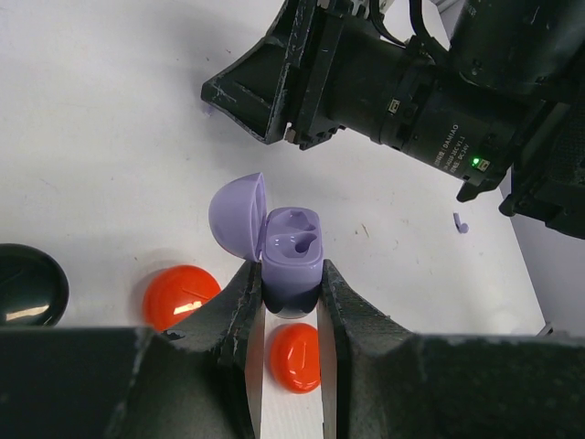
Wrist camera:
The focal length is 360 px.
In this image, the depth of the point at x=360, y=67 is roughly 20.6 centimeters.
In this image, the depth of the point at x=442, y=104 is roughly 19.1 centimeters.
In this image, the depth of the point at x=39, y=168 is roughly 19.4 centimeters.
In this image, the depth of the point at x=389, y=155 is roughly 45.4 centimeters.
